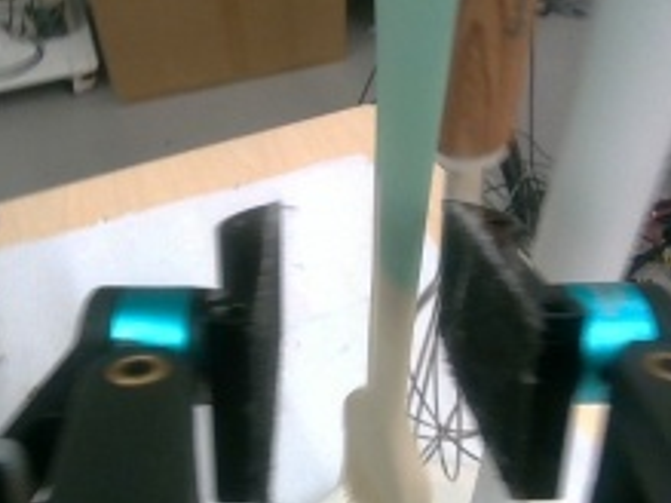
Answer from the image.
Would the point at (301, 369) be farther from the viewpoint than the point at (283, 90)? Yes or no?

No

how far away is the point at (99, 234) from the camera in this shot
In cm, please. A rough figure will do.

Around 59 cm

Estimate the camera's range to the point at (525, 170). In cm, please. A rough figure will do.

Around 166 cm

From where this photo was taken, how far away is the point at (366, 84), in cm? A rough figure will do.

Around 200 cm

